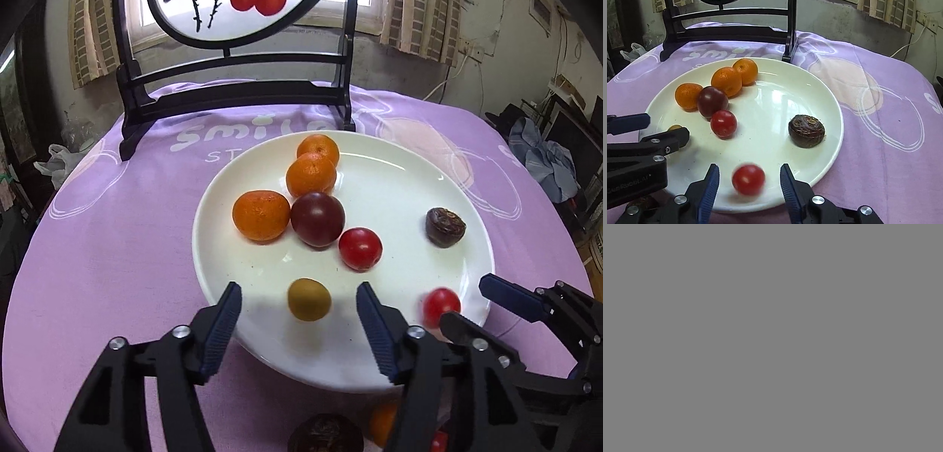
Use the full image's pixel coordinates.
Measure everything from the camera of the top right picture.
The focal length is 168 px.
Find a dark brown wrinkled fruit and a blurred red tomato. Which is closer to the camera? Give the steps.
Dark brown wrinkled fruit: at (807, 131), depth ≈ 16.8 cm
Blurred red tomato: at (748, 179), depth ≈ 13.6 cm
Compare the depths: 13.6 < 16.8
Closer: blurred red tomato
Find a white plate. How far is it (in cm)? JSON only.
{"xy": [804, 93], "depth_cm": 23.5}
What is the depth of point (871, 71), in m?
0.284
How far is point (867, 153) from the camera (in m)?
0.172
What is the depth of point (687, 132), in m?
0.154
